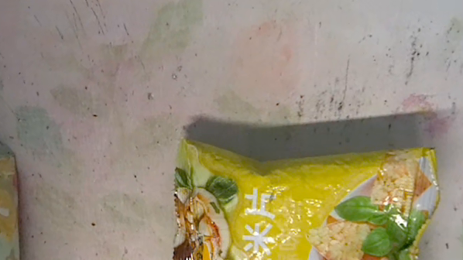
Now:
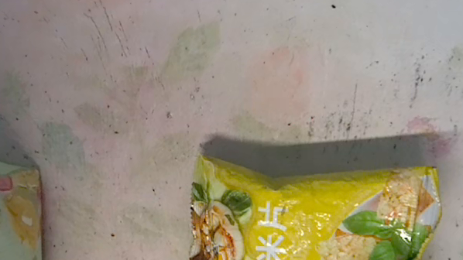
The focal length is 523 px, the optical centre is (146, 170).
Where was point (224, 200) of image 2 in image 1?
[209, 187]
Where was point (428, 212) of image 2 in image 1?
[425, 196]
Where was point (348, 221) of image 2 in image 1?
[340, 207]
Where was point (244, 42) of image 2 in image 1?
[228, 17]
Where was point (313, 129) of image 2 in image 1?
[303, 109]
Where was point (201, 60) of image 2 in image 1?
[183, 37]
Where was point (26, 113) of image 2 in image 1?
[0, 96]
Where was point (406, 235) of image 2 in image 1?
[401, 221]
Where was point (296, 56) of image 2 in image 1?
[284, 31]
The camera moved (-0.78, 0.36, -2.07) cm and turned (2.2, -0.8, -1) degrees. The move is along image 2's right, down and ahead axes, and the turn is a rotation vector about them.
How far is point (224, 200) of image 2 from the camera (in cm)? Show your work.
Match in image 1: (209, 187)
Lens distortion: small
Corrected for the turn = (209, 187) rotated by (-2.2, 0.8, 1) degrees = (216, 208)
Disparity in x = 216 - 224 = -8 px, too small to triangulate
Estimated depth ≈ 31.7 cm
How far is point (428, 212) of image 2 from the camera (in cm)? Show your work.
Match in image 1: (425, 196)
Lens distortion: small
Corrected for the turn = (425, 196) rotated by (-2.2, 0.8, 1) degrees = (435, 221)
Disparity in y = 221 - 212 = 9 px, too small to triangulate
Estimated depth ≈ 28.1 cm
